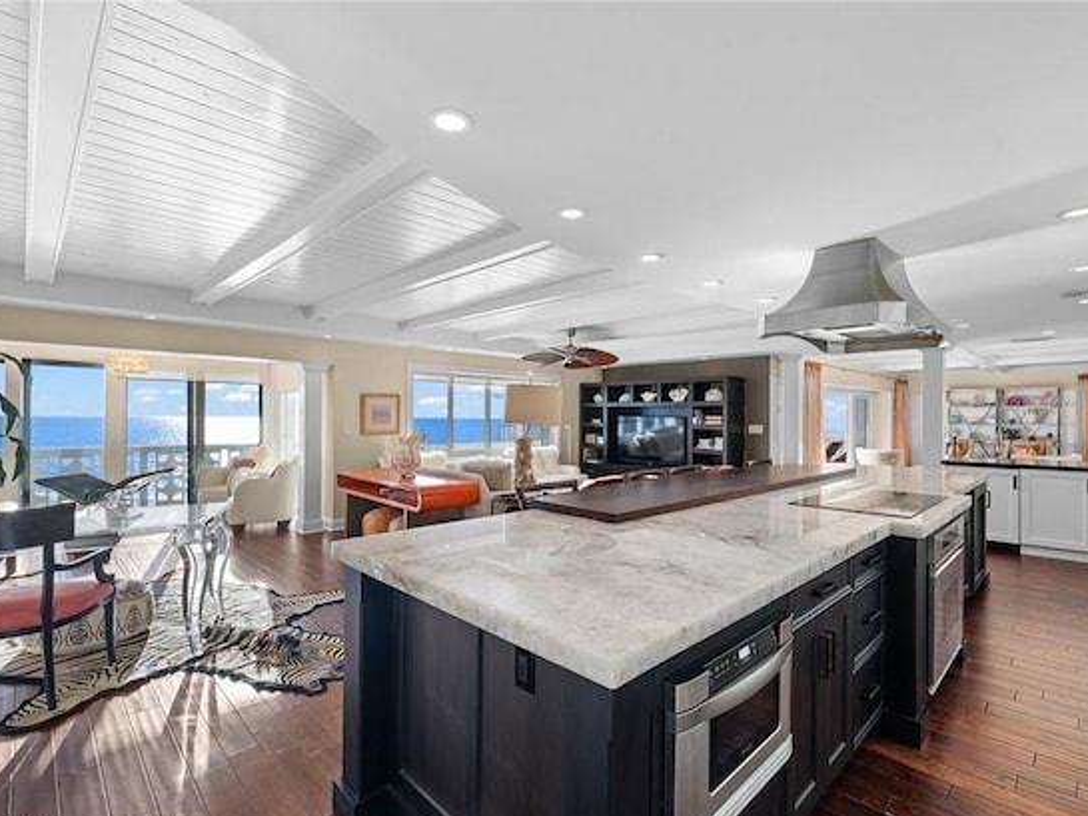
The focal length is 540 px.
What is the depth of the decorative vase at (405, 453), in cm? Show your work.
Endpoints: (408, 433), (408, 479)
Real size ≈ 38.0 cm
Size in the image = 479 - 433 = 46 px
Depth = focal length * real size / size in the image = 540 * 38.0 / 46 = 446.1 cm
